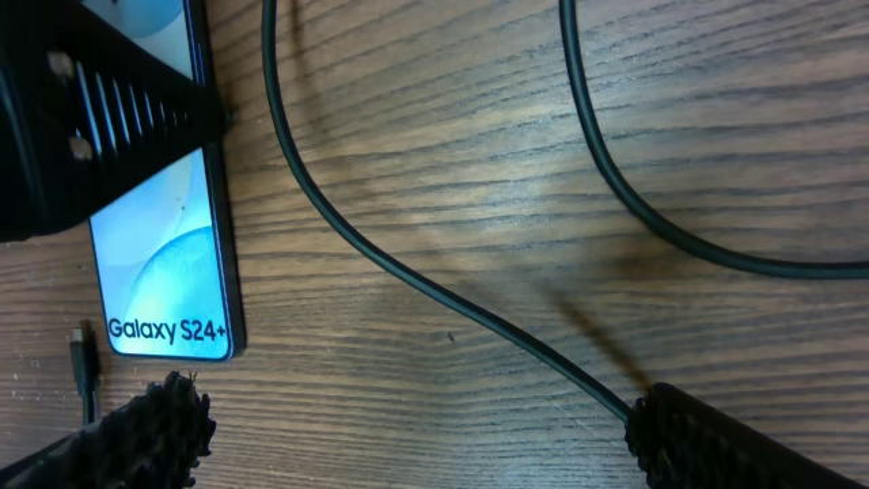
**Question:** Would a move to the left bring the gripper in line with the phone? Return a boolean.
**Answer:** true

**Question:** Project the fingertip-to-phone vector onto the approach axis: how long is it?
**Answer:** 98 millimetres

